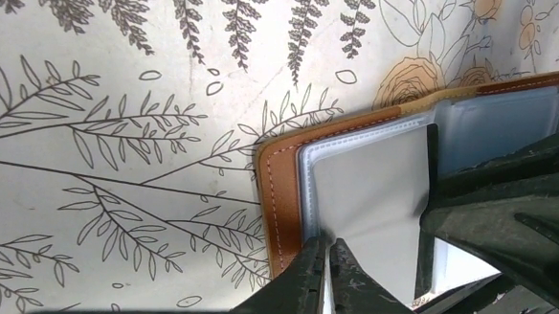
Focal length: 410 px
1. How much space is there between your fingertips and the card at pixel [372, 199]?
2.4 centimetres
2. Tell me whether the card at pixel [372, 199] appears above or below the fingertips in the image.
above
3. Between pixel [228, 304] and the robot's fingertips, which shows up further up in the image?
the robot's fingertips
